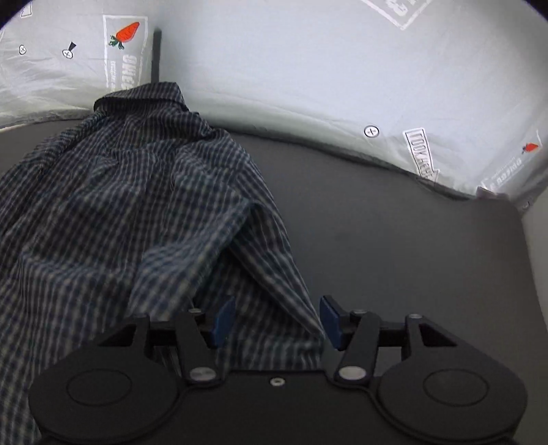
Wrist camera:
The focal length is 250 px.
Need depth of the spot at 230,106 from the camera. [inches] ~11.7 inches
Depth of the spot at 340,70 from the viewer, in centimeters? ~24.7 centimeters
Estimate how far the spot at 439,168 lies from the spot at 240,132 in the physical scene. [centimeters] ~35.5 centimeters
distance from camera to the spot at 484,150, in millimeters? ~339 millimeters
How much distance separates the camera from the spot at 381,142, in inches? ~13.5 inches
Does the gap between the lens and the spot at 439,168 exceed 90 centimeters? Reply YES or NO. NO
